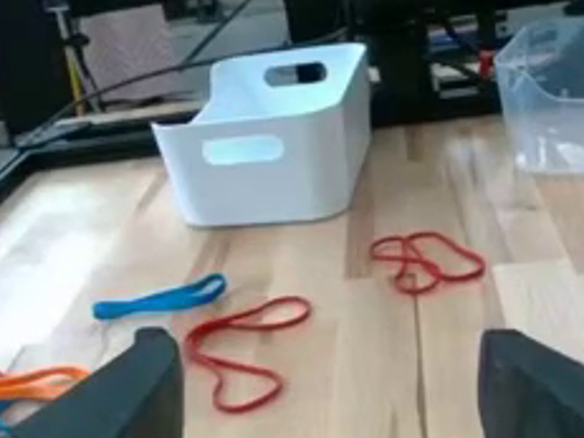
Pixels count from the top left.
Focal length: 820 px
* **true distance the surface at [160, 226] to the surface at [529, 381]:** 543 mm
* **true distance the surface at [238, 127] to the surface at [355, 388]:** 225 mm
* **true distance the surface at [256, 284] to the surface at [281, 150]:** 101 mm
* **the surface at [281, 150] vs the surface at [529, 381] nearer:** The surface at [529, 381]
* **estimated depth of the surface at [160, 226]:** 618 mm
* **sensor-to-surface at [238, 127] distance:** 554 mm
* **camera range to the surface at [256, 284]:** 507 mm
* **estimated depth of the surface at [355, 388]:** 394 mm
